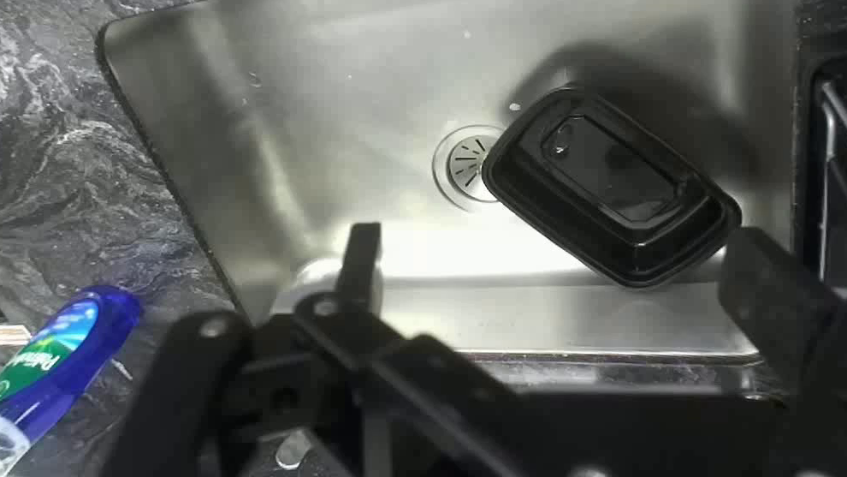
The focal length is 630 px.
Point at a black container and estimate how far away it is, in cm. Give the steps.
Location: (587, 175)
Endpoints: (514, 123), (701, 260)
Apparent size = sqrt((701 - 514)**2 + (260 - 123)**2) = 232 px
Actual size ~ 22.5 cm
Depth = focal length * actual size / apparent size = 630 * 22.5 / 232 = 61.1 cm
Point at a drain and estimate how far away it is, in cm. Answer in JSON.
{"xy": [464, 146], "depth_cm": 67.1}
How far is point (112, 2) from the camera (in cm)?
51.2
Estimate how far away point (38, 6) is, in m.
0.525
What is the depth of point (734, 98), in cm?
55.2
